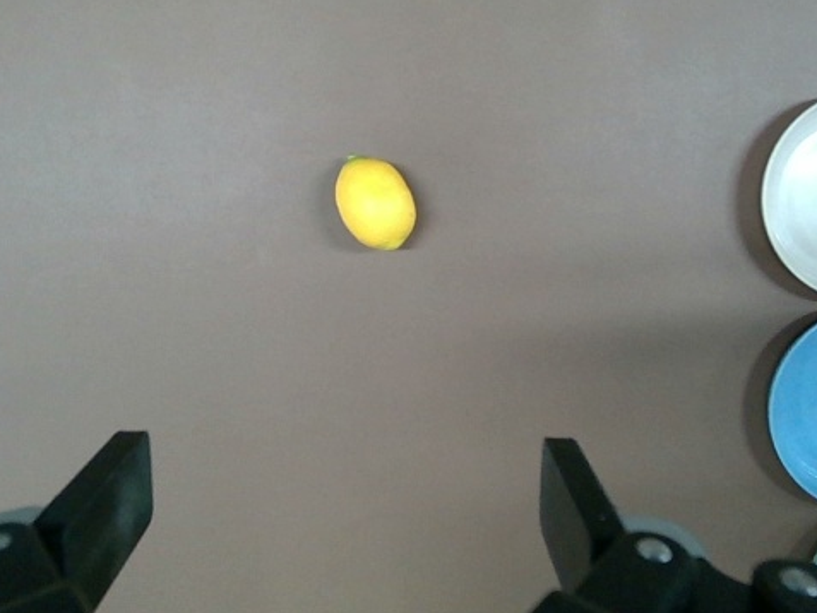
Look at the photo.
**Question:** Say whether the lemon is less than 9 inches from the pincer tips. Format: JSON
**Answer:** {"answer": false}

